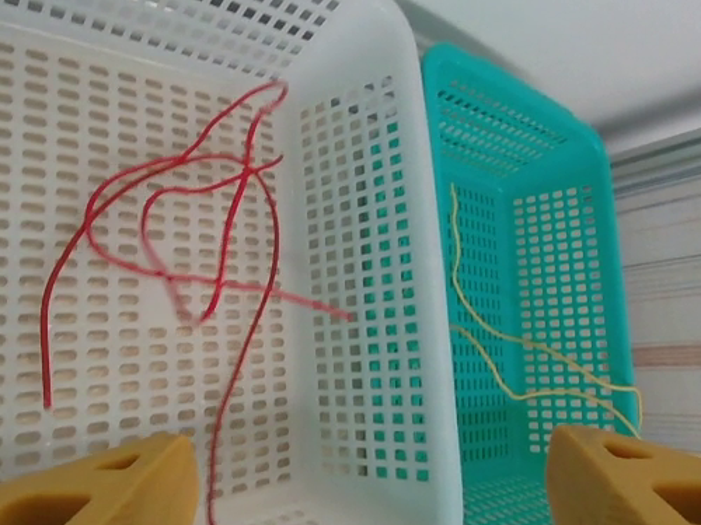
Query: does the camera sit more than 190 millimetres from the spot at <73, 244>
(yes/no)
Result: Yes
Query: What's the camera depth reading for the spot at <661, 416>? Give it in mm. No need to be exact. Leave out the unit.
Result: 680
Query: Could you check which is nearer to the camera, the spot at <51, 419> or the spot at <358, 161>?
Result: spot at <51, 419>
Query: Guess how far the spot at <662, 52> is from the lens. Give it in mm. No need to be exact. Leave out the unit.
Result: 569
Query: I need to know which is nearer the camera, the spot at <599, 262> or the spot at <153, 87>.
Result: spot at <153, 87>
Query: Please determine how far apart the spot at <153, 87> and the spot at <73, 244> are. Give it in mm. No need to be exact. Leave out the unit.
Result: 111
